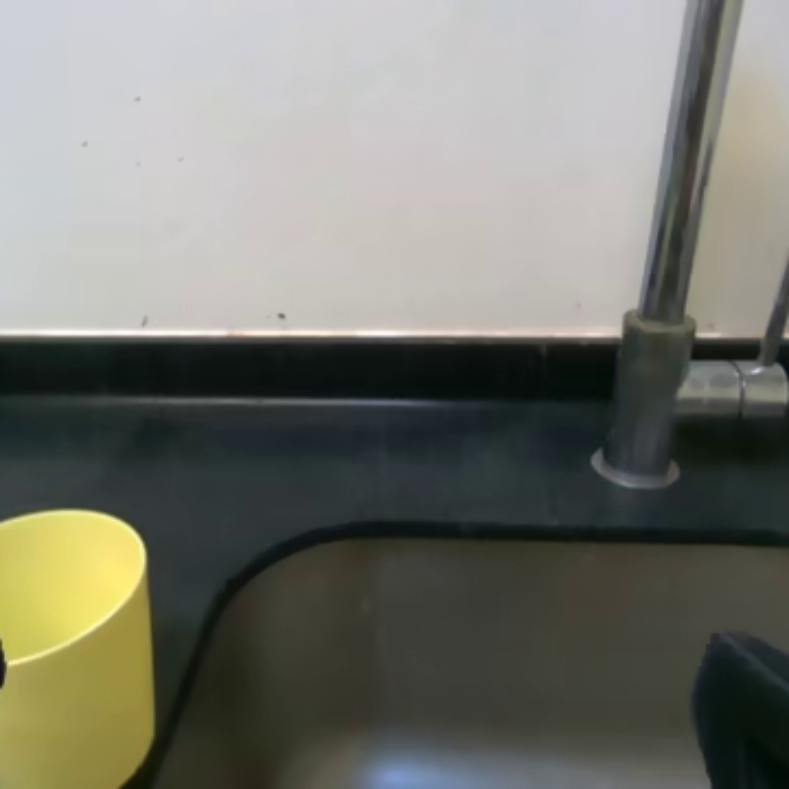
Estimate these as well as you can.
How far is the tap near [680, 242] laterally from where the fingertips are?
I'd say 16.3 centimeters right.
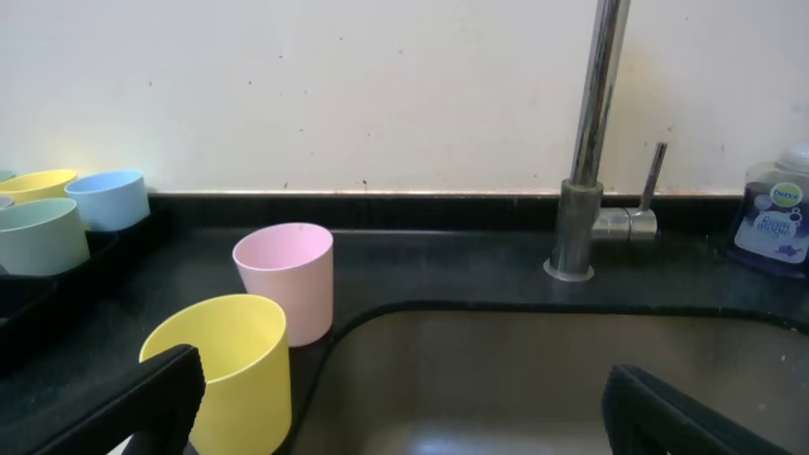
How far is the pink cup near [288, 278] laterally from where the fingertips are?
I'd say 8.6 centimeters left.
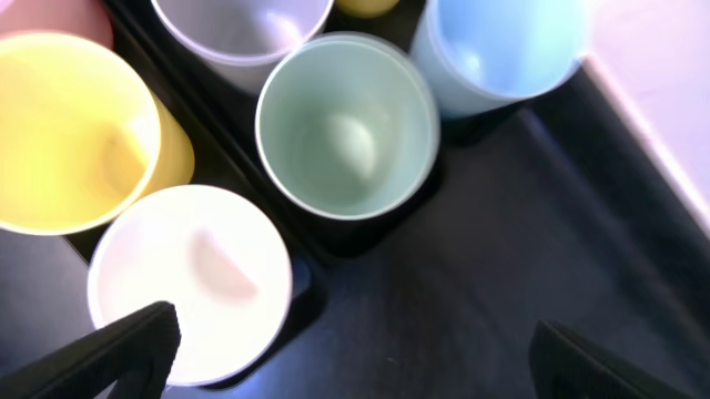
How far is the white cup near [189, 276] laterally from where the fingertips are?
I'd say 7.2 centimeters left.
